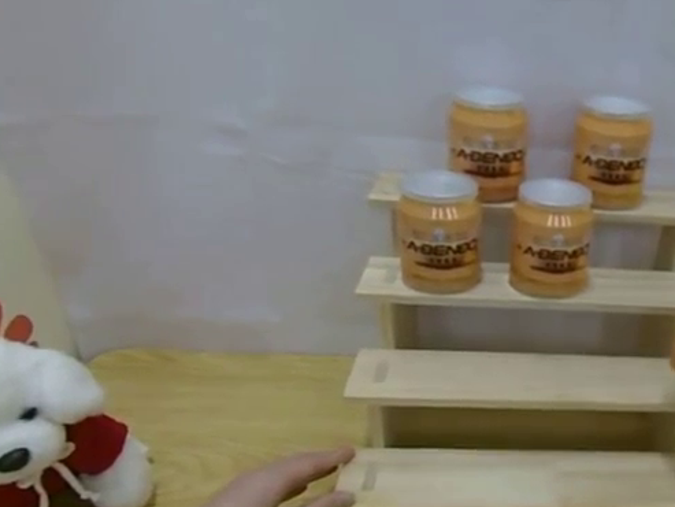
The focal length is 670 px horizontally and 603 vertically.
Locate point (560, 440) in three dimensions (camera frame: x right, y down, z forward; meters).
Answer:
(0.204, 0.199, 0.612)

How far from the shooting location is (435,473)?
1.684ft

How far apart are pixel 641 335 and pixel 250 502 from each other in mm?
436

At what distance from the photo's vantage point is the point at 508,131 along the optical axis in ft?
1.765

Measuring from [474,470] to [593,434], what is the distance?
16.8 cm

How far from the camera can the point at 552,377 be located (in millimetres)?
514

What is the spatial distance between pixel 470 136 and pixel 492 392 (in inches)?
8.94

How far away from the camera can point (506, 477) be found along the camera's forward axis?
0.498 m

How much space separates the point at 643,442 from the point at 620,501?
0.493ft

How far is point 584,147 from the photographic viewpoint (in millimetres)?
539

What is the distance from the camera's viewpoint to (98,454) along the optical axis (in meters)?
0.574

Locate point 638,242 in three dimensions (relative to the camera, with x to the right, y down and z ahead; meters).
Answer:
(0.287, -0.018, 0.620)

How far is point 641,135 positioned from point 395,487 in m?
0.364

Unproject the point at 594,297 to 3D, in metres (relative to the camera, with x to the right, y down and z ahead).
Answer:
(0.205, 0.037, 0.528)

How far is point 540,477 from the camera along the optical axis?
0.490 metres

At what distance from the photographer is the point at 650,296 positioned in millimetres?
512

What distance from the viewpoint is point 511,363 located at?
1.757 ft

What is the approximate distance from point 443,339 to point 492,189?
236 mm
